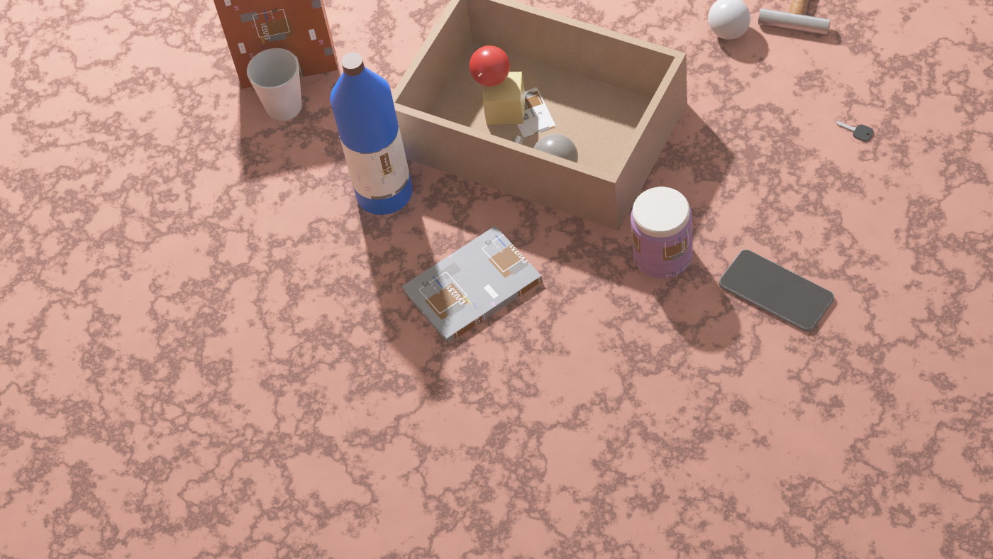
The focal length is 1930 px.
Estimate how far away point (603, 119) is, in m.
2.985
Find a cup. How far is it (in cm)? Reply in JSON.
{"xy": [276, 82], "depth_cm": 305.8}
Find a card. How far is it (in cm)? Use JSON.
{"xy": [535, 114], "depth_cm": 300.2}
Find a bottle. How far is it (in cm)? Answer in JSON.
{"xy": [371, 137], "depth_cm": 277.2}
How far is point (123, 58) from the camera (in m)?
3.154
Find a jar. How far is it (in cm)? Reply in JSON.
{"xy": [662, 233], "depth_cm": 271.9}
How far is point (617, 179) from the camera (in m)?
2.775
